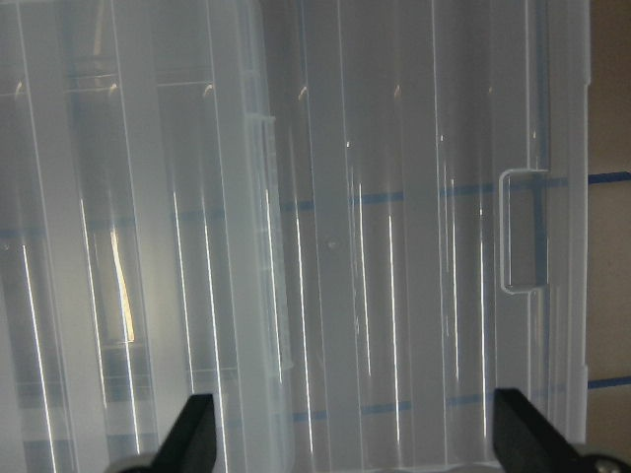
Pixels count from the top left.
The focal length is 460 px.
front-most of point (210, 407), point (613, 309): point (210, 407)
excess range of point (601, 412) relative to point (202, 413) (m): 0.409
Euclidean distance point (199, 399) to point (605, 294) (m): 0.529
